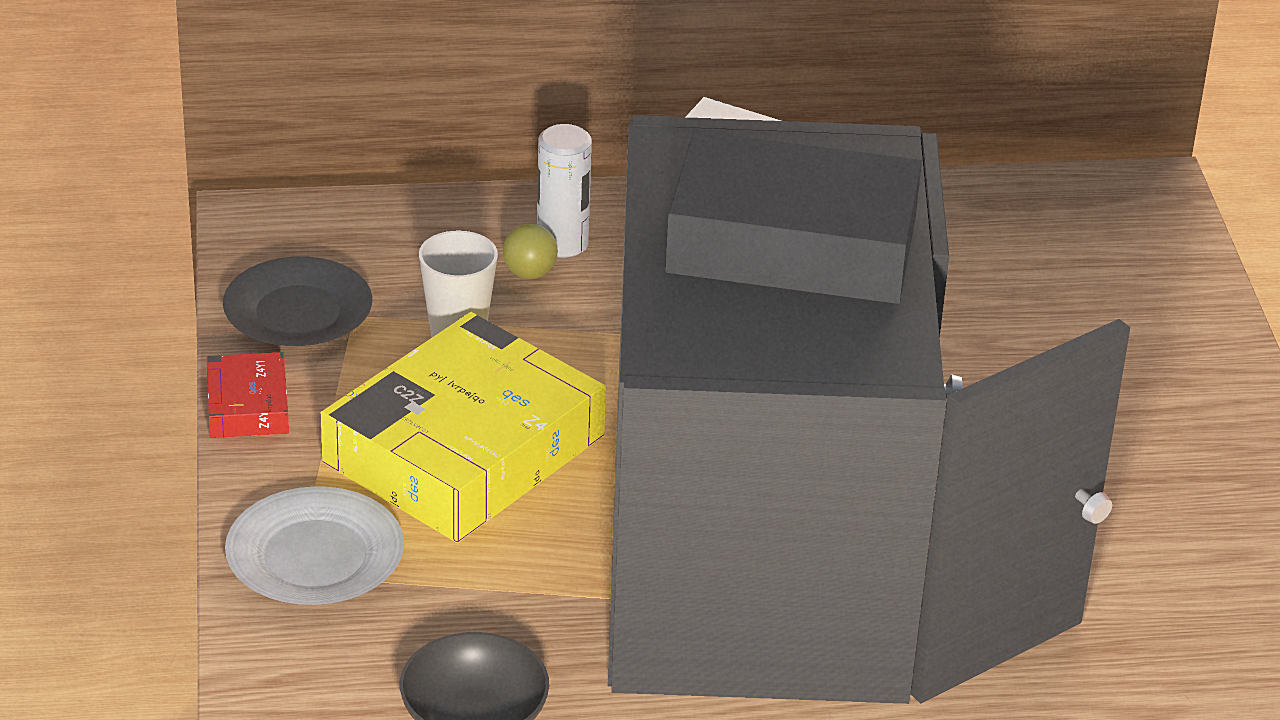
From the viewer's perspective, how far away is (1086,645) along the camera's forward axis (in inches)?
109.60

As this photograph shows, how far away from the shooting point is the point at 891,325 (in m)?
2.585

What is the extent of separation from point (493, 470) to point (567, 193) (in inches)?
16.00

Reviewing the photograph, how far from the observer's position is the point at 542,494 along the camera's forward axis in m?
2.917

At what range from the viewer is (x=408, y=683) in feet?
8.785

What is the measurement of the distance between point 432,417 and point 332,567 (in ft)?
0.578

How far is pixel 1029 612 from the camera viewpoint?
2740 millimetres

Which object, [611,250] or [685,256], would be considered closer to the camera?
[685,256]

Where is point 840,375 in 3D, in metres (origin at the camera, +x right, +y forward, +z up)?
(0.161, 2.531, -0.012)

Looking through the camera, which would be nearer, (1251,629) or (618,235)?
(1251,629)

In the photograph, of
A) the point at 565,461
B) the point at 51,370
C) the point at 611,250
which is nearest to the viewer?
the point at 565,461

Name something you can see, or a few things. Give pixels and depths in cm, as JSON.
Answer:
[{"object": "box", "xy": [793, 216], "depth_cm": 259.7}]

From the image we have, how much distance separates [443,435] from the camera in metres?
2.882

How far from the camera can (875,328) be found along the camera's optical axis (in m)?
2.581

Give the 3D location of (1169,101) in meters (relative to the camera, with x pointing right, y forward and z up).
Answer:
(0.571, 3.399, 0.279)

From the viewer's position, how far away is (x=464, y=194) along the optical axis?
3.291 meters

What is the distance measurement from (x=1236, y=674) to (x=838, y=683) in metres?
0.357

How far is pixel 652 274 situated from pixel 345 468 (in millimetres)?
441
